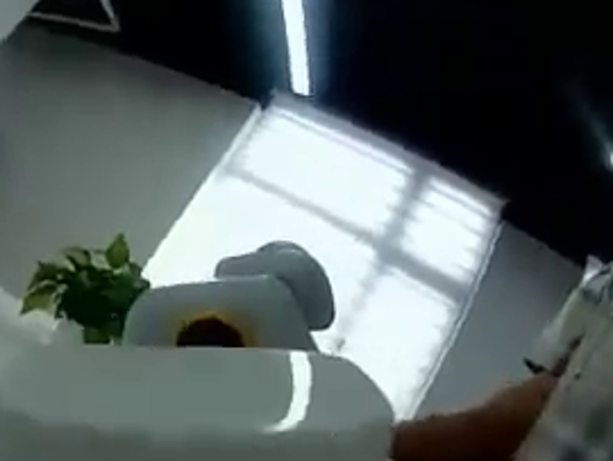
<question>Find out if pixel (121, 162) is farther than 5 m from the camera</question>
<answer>no</answer>
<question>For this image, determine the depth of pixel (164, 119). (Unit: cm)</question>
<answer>300.3</answer>
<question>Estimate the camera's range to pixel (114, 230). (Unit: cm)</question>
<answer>268.9</answer>
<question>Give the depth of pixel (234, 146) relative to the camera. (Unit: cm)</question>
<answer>294.2</answer>
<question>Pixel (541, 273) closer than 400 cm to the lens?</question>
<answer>yes</answer>
